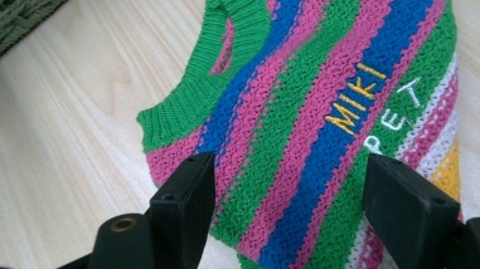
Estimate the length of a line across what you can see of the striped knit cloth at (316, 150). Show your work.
Physical size ≈ 13.7 cm
Edges: (145, 150), (457, 150)
Size in pixels = 457 − 145 = 312 px
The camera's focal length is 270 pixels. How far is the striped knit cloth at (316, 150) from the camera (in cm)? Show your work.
Distance = focal length × physical size ÷ size in pixels = 270 × 13.7 ÷ 312 = 11.9 cm
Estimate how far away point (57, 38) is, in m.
0.198
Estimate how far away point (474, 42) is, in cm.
13.1
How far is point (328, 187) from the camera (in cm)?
10.1
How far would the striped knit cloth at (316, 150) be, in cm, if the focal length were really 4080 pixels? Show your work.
Distance = focal length × physical size ÷ size in pixels = 4080 × 13.7 ÷ 312 = 179.2 cm
